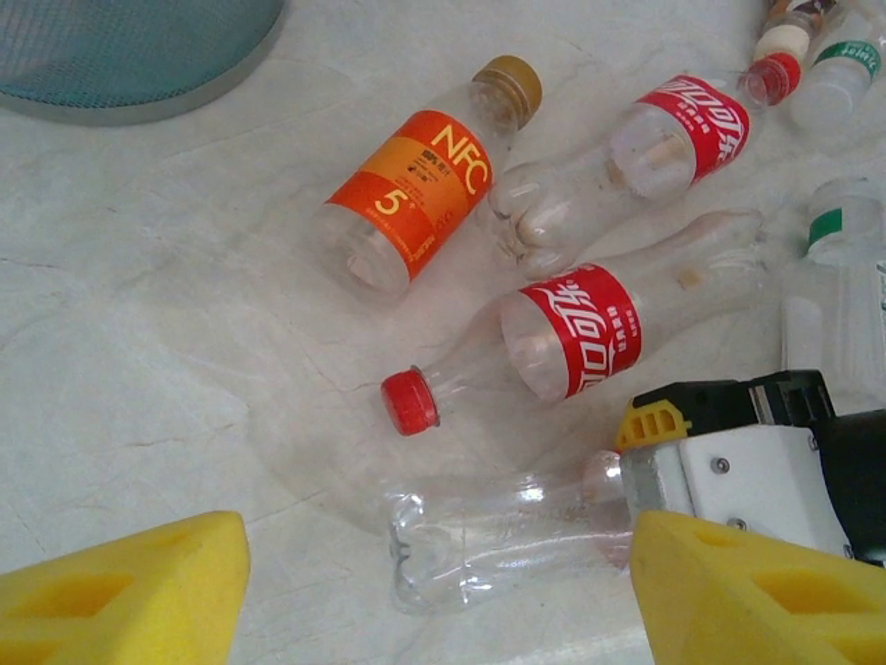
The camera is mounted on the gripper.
Centering the tool tip on the red-capped cola bottle near <575, 333> calls for a sideways translation of 6.6 cm right.
Relative to the jaws and in their own frame, the orange bottle near <416, 194> is 0.9 cm left, 1.9 cm up and 19.0 cm forward.
